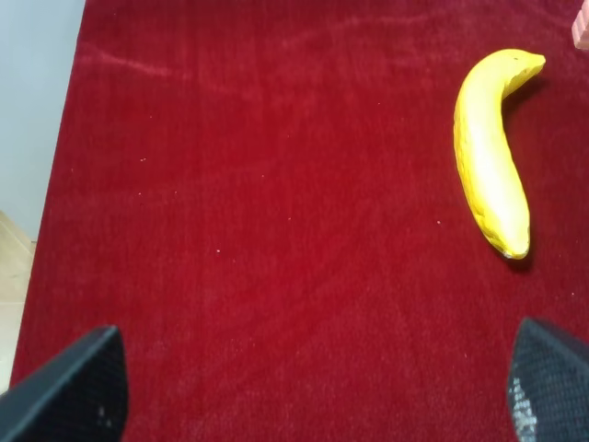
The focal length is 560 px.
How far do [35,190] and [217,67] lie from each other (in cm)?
59.1

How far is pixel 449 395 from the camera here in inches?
14.08

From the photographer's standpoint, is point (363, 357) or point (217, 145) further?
point (217, 145)

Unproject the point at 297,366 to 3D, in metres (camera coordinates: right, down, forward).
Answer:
(0.003, 0.097, 0.368)

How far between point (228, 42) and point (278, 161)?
0.139 m

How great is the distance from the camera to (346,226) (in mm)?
414

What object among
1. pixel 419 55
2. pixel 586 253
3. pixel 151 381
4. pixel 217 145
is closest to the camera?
pixel 151 381

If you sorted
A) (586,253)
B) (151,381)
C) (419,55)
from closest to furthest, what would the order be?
1. (151,381)
2. (586,253)
3. (419,55)

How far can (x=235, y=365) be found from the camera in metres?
0.369

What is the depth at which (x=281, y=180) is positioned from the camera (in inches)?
17.11

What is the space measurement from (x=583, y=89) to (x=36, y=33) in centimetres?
58.2

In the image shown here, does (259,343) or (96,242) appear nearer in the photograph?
(259,343)

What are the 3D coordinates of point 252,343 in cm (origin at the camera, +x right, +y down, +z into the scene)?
(-2.7, 8.3, 37.6)

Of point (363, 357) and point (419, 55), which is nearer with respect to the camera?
point (363, 357)

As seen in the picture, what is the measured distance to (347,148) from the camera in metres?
0.449

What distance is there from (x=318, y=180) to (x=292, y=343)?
5.12 inches

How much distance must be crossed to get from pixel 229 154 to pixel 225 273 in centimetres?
10.3

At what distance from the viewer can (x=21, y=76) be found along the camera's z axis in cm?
71.8

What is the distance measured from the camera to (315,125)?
461 millimetres

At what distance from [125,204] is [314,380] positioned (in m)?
0.192

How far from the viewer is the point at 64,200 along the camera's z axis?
428 mm

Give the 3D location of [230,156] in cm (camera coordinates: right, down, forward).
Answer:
(-5.0, -5.0, 44.6)

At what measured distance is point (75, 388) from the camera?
8.9cm
